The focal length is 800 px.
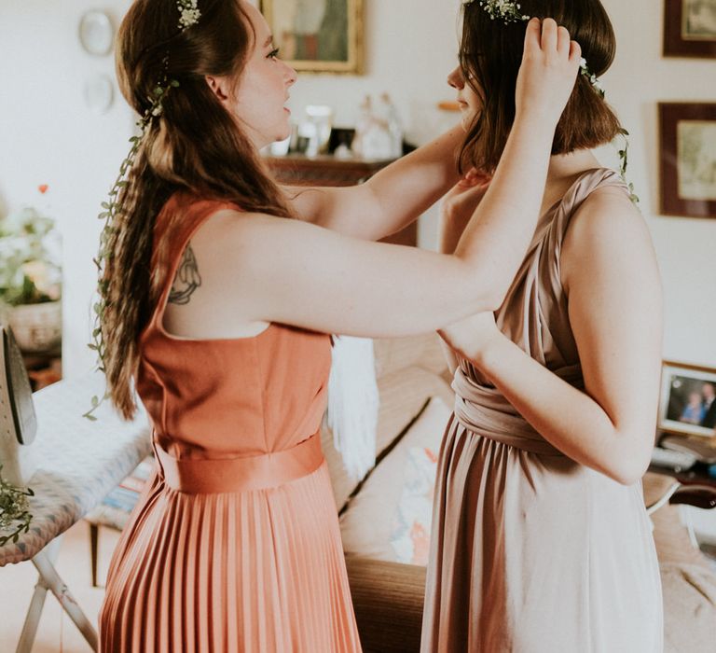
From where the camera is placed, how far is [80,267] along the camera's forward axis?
4.84m

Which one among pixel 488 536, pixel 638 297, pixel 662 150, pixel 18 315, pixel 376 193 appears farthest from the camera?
pixel 18 315

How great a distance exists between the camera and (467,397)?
1.33 m

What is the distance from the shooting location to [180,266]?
39.6 inches

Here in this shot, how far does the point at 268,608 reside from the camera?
1125 mm

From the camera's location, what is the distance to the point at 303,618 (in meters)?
1.16

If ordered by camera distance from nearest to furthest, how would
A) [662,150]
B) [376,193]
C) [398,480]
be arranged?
[376,193]
[398,480]
[662,150]

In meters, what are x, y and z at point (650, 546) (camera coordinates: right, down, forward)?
(0.46, 0.35, 1.26)

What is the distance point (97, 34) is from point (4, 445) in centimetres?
341

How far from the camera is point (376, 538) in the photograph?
222cm

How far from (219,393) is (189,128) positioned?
36 centimetres

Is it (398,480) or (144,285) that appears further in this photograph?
(398,480)

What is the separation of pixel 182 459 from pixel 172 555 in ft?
0.45

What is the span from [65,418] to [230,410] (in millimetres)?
1421

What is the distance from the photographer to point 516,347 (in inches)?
42.8

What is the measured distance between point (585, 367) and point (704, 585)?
62.8 inches

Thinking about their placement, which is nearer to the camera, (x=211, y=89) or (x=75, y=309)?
(x=211, y=89)

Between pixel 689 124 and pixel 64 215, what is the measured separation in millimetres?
3477

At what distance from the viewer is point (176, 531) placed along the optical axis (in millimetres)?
1147

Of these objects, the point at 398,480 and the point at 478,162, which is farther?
the point at 398,480

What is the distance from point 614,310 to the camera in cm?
103

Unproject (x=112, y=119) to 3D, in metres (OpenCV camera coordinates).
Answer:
(-1.43, -1.20, 4.62)

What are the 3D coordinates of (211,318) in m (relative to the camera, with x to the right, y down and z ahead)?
(-0.19, -0.01, 1.01)
